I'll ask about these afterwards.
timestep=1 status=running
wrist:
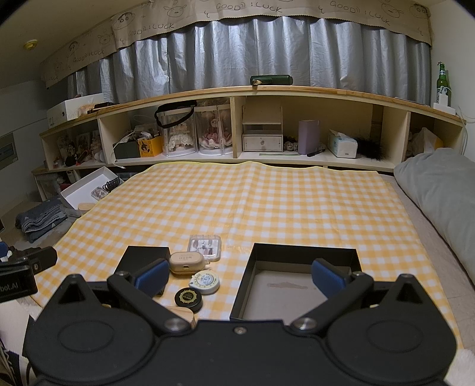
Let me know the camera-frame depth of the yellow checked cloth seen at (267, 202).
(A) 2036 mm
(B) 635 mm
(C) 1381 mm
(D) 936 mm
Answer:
B
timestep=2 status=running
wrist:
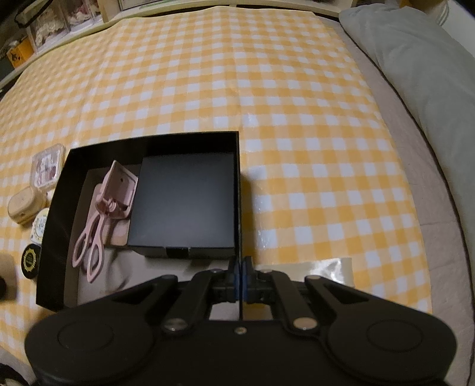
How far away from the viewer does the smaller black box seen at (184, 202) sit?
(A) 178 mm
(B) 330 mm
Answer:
A
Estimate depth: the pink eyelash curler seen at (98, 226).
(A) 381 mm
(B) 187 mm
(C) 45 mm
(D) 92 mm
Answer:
B
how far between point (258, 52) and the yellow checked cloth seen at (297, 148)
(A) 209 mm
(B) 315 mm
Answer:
A
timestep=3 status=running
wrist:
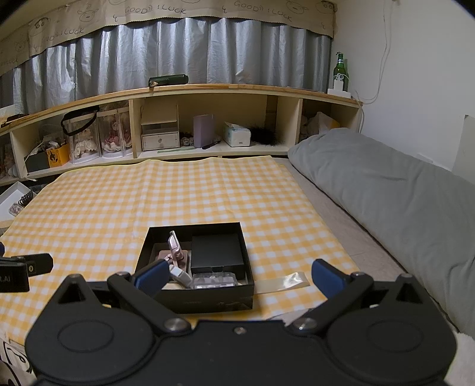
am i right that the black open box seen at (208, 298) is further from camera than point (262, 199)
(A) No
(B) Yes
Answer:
A
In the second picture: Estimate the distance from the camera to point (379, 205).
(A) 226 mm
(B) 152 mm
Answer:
A
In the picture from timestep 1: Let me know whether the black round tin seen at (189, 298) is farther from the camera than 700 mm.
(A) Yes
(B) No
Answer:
B
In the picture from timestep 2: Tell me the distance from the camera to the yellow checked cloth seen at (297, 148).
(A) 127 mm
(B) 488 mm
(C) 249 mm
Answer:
C
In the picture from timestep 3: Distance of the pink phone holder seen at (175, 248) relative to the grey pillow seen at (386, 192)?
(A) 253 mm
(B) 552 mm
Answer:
B
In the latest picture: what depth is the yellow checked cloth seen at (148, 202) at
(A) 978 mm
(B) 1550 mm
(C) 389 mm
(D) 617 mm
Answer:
D
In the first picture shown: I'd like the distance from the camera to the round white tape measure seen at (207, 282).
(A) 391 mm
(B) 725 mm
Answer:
A
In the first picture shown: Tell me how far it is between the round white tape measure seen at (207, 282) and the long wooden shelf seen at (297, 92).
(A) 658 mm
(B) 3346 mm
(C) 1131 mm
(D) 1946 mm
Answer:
A
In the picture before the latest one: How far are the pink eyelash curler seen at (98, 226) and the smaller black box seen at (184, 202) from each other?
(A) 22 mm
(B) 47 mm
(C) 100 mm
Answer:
C
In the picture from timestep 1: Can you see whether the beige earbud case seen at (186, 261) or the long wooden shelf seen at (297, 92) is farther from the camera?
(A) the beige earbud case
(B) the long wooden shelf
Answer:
B
